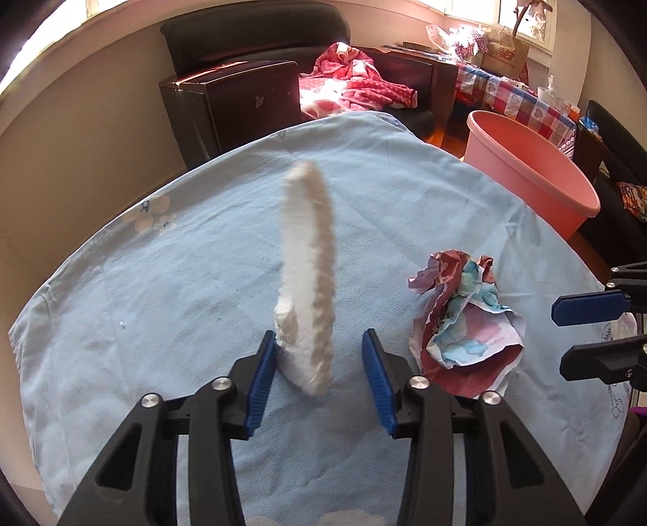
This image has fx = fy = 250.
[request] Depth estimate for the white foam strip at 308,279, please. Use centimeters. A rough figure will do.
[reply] From the viewpoint of this photo, the white foam strip at 308,279 is 9 cm away.
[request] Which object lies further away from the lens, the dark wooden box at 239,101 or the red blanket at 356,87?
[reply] Of the dark wooden box at 239,101 and the red blanket at 356,87, the one with the larger depth is the red blanket.
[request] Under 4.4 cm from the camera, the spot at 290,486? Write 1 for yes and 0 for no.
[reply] 0
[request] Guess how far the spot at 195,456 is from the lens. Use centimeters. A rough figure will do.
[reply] The distance between the lens and the spot at 195,456 is 4 cm.
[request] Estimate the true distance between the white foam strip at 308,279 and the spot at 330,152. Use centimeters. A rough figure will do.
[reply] In the real scene, the white foam strip at 308,279 and the spot at 330,152 are separated by 19 cm, point to point.
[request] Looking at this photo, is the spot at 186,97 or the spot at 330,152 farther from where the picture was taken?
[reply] Ranking the spot at 186,97 and the spot at 330,152 by depth, the farther comes out as the spot at 186,97.
